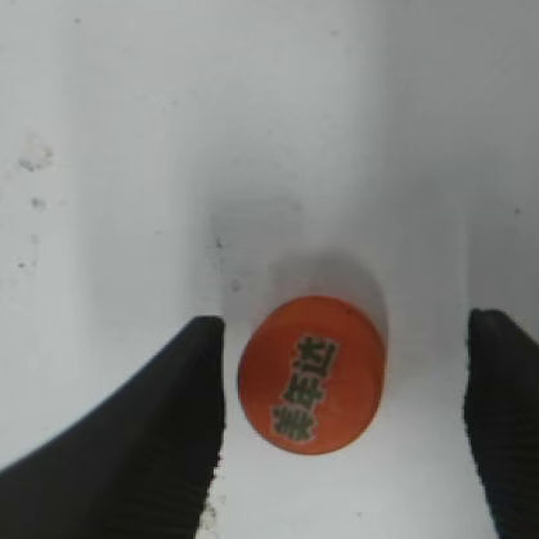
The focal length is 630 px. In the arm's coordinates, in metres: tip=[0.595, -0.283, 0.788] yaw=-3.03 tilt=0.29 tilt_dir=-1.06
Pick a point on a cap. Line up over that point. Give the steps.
Cap: pixel (311, 390)
Where the gripper would land: (346, 363)
Error right in the image ≈ -0.005 m
Error up in the image ≈ -0.003 m
Image right, in the arm's axes = (cos(yaw), sin(yaw)) = (cos(-3.03), sin(-3.03)) = (-0.994, -0.111)
Image up, in the arm's axes = (-sin(yaw), cos(yaw)) = (0.111, -0.994)
Move = error right · image right + error up · image up = -0.005 · (-0.994, -0.111) + (-0.003) · (0.111, -0.994) = (0.005, 0.004) m
New position = tip + move = (0.595, -0.283) + (0.005, 0.004) = (0.600, -0.279) m
Distance to move = √(0.005² + 0.004²) = 0.006 m
Lined up to begin with (within 0.02 m)? 0.006 < 0.02, so yes
